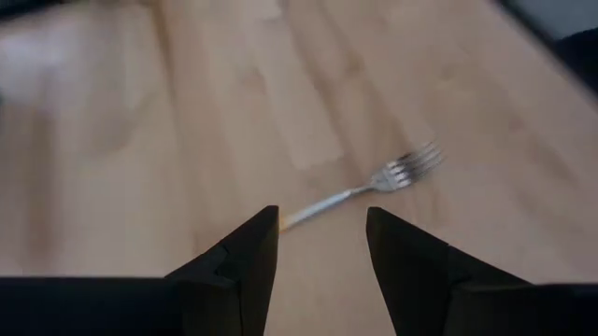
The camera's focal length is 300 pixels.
Distance between end-effector fingertips and the fork in mm?
about 137mm
